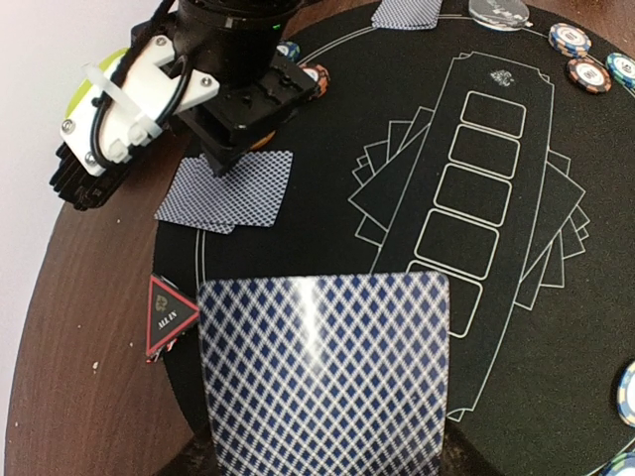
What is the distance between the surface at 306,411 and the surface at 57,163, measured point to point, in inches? 17.0
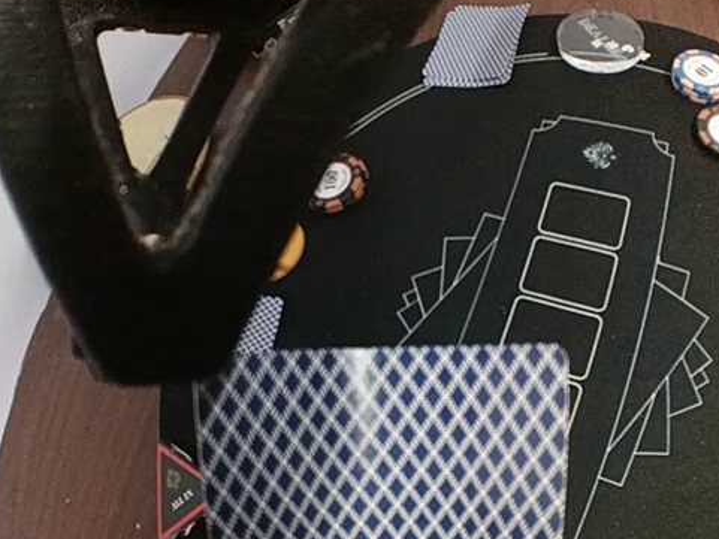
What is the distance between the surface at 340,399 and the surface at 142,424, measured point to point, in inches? 11.6
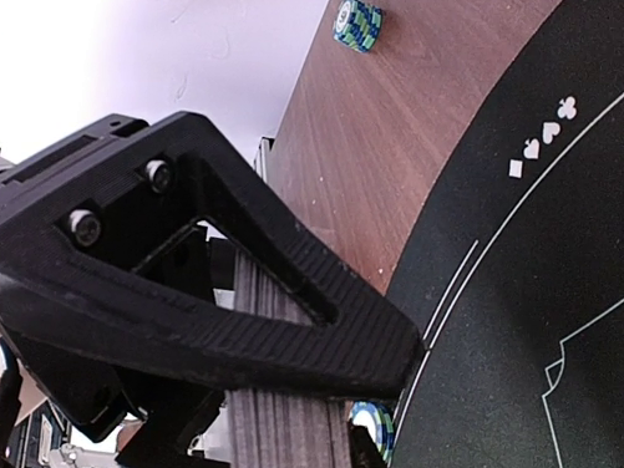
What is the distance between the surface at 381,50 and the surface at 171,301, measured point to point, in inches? 10.8
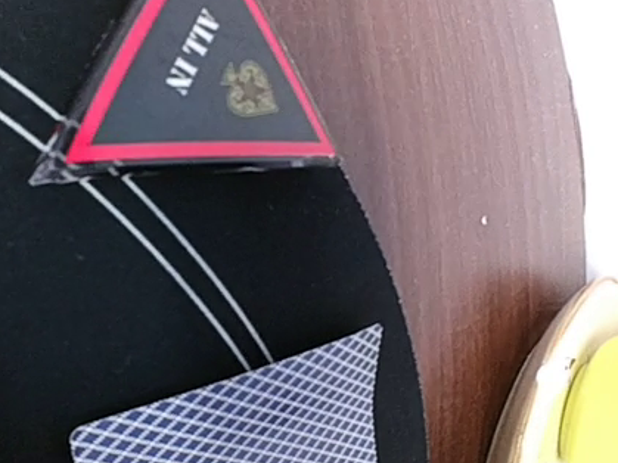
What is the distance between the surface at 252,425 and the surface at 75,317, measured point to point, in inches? 1.9
